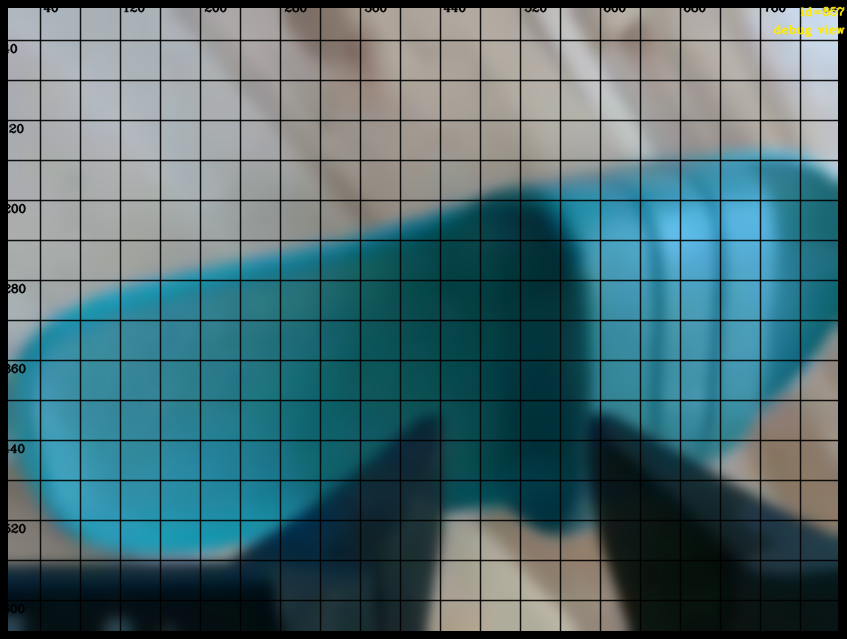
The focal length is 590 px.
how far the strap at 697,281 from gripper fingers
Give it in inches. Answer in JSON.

{"estimate_in": 2.8}

